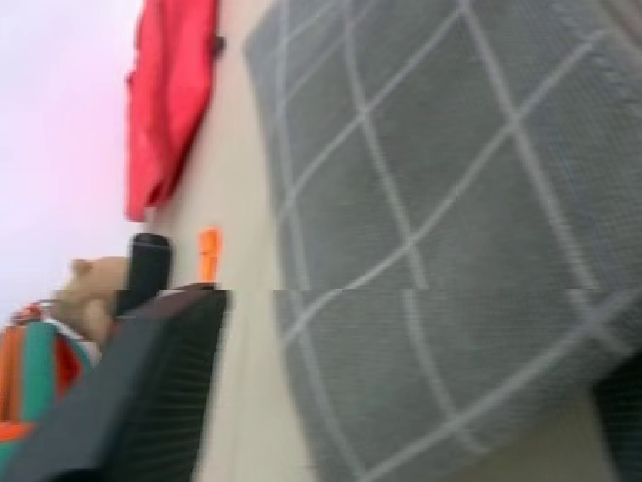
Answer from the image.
The camera sees the spot at x=539, y=192 at a depth of 0.080m.
The distance from the camera to the spot at x=622, y=215 is 0.066m.
From the viewpoint of this photo, the spot at x=448, y=295 is 0.095m away.
Along the optical axis, the spot at x=392, y=3 is offset behind the spot at x=409, y=192 by 0.026m.
Measured from the camera, the spot at x=578, y=19 is 0.085m away.
From the lens, the spot at x=292, y=239 is about 0.159m away.
